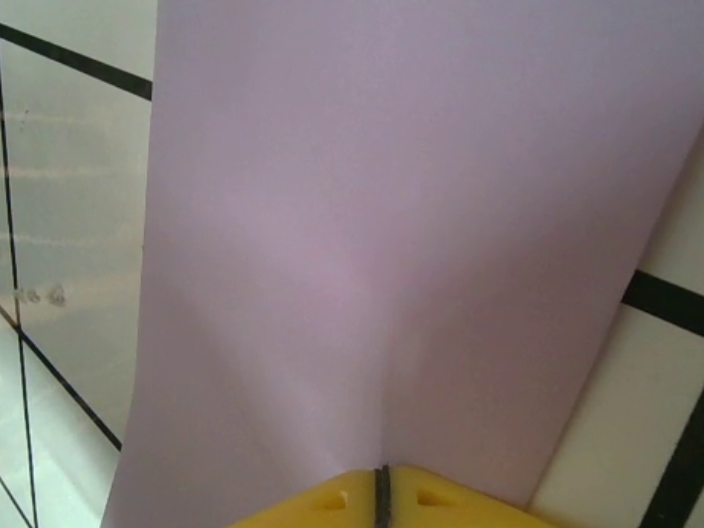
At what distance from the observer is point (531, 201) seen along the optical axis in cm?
6.9

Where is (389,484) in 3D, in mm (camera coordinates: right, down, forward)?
(5, 30, 82)

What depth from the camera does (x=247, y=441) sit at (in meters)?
0.123

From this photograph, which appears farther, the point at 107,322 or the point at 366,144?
the point at 107,322

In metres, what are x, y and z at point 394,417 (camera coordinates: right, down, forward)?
(0.006, 0.023, 0.092)

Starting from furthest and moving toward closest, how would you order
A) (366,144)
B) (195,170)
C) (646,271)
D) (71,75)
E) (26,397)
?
1. (26,397)
2. (71,75)
3. (195,170)
4. (366,144)
5. (646,271)

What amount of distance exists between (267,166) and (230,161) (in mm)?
10

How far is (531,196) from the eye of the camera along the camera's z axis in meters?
0.069

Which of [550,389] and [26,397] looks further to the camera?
[26,397]

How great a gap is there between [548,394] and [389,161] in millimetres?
37

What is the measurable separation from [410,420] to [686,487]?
38mm

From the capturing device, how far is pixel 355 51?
0.084 metres

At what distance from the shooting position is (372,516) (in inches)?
2.90

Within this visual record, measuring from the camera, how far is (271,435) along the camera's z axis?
116 millimetres

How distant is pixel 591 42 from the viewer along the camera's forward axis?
0.202 ft

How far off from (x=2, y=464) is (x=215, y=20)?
25.2cm

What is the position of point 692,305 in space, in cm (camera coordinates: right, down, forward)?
(3.4, 0.4, 5.9)

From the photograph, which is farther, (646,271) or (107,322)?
(107,322)

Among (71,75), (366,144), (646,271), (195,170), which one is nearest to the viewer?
(646,271)

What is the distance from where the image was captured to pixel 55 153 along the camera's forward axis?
0.533ft

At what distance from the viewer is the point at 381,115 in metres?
0.083

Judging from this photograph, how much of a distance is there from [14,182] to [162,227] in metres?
0.089

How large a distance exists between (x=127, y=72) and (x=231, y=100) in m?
0.037
